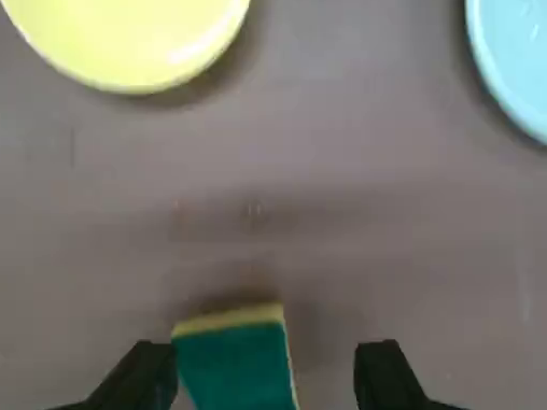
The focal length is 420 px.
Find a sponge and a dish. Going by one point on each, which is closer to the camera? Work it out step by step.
Sponge: pixel (240, 381), depth ≈ 25.0 cm
Dish: pixel (125, 15), depth ≈ 22.5 cm
Depths: 22.5 < 25.0
Closer: dish
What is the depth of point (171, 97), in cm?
24.3
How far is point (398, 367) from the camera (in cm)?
11.7
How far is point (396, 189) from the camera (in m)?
0.259
